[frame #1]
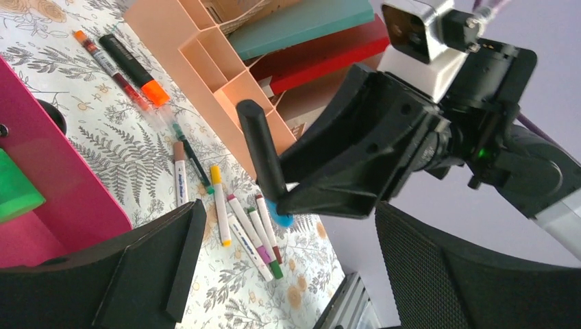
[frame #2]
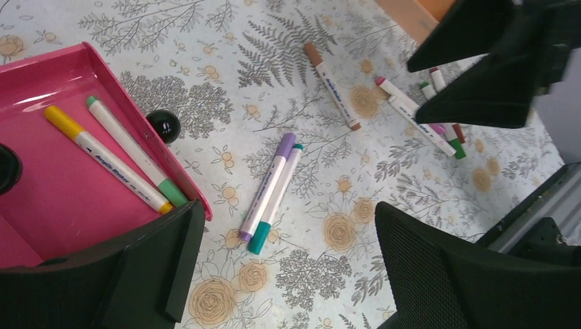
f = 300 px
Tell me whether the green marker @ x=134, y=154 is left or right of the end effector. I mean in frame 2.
Left

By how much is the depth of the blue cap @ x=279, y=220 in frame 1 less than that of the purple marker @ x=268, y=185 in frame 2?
74 mm

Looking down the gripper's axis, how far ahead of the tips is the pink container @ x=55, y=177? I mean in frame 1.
11 mm

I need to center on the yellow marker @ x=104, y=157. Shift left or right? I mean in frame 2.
Left

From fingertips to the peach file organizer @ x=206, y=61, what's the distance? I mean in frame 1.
385 mm

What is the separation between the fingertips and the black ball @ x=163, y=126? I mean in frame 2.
154 mm

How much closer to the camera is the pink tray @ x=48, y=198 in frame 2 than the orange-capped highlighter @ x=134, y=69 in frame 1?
162 mm

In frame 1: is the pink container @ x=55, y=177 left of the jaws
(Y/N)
Y

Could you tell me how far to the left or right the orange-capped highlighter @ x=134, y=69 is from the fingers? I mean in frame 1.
Left by 206 mm

